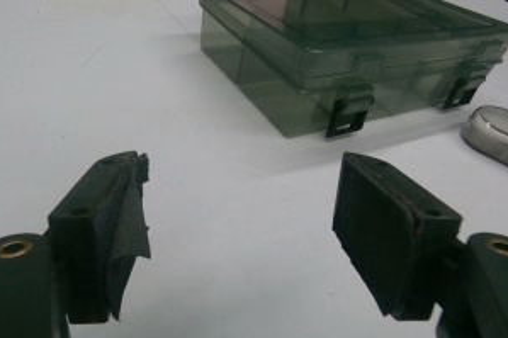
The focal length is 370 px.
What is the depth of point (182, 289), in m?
0.147
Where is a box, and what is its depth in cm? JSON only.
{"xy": [337, 63], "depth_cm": 19.7}
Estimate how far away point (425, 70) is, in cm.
24.0
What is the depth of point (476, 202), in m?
0.212
